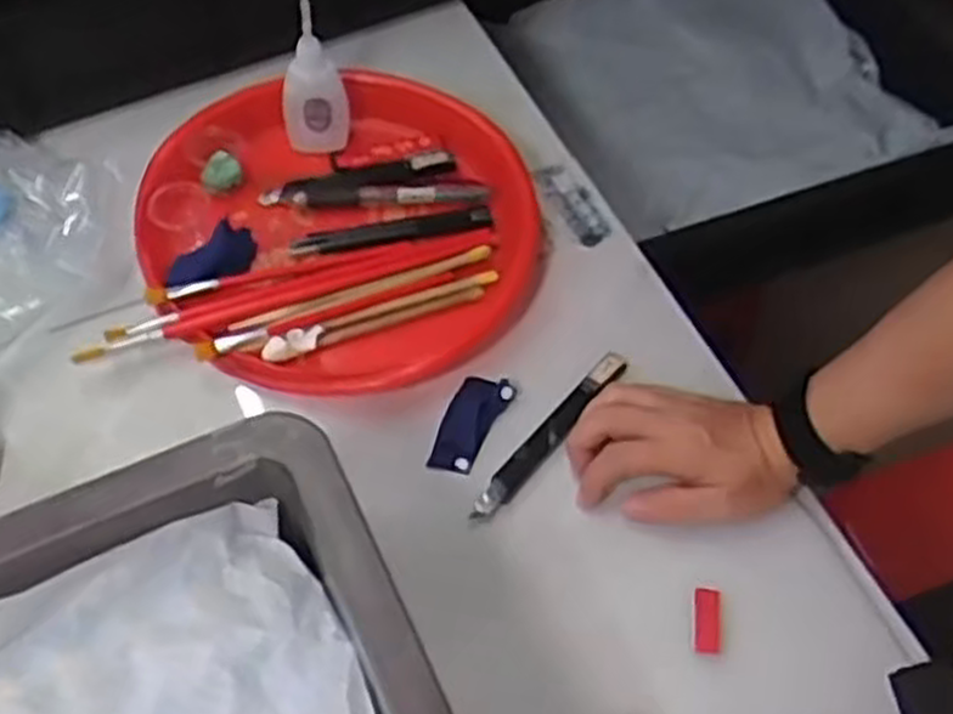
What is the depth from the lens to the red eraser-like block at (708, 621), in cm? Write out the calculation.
Edges: (708, 588), (708, 655)
Physical size across the line of sight ≈ 3.5 cm
Size in pixels = 655 - 588 = 67 px
Focal length ≈ 960 px
Distance = focal length × physical size / size in pixels = 960 × 3.5 / 67 = 50.1 cm
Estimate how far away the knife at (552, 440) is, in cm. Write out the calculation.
Edges: (620, 354), (474, 518)
Physical size across the line of sight ≈ 13.0 cm
Size in pixels = √((620 - 474)² + (518 - 354)²) = 220 px
Distance = focal length × physical size / size in pixels = 960 × 13.0 / 220 = 56.7 cm
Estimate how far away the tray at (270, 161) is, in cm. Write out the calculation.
Edges: (133, 232), (545, 232)
Physical size across the line of sight ≈ 27.1 cm
Size in pixels = 545 - 133 = 412 px
Distance = focal length × physical size / size in pixels = 960 × 27.1 / 412 = 63.1 cm
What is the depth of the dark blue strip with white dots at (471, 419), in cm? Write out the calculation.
Edges: (502, 378), (446, 471)
Physical size across the line of sight ≈ 6.4 cm
Size in pixels = √((502 - 446)² + (471 - 378)²) = 109 px
Distance = focal length × physical size / size in pixels = 960 × 6.4 / 109 = 56.4 cm
